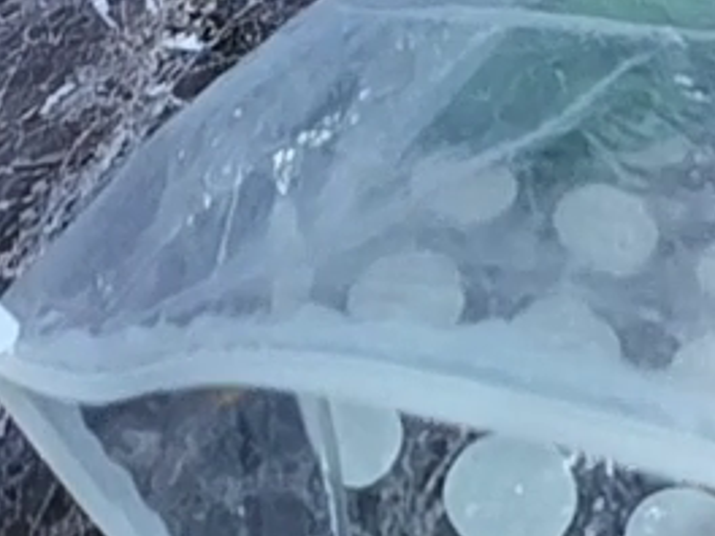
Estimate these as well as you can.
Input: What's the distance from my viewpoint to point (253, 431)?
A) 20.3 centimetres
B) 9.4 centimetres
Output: A
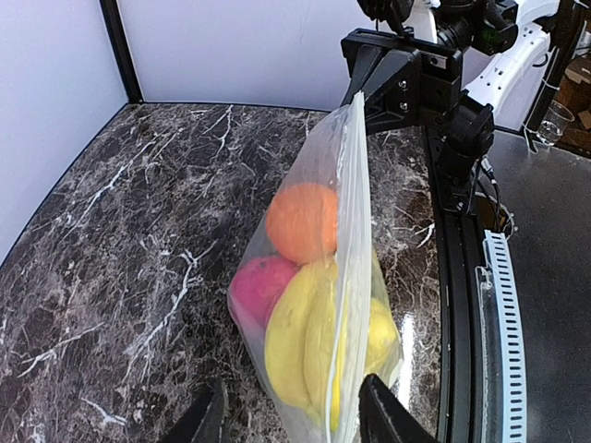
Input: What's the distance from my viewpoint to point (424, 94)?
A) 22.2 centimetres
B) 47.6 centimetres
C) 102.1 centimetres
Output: A
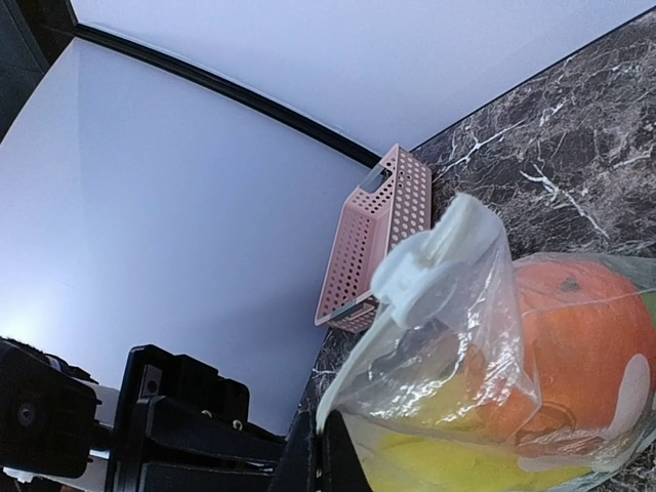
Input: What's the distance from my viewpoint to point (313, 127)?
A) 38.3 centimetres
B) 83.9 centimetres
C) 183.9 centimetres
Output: B
